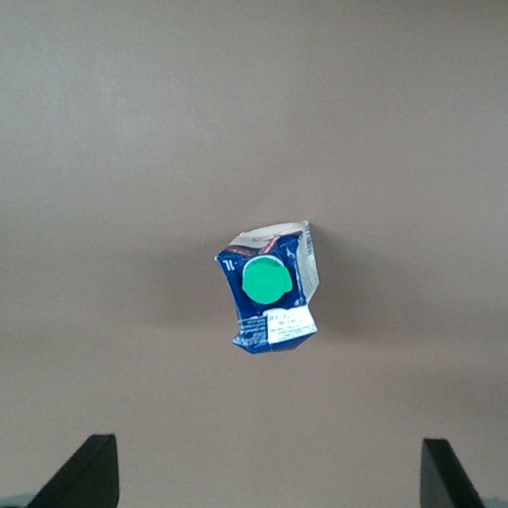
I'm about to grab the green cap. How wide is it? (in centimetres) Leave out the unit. 3
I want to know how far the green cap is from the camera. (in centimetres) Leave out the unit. 37
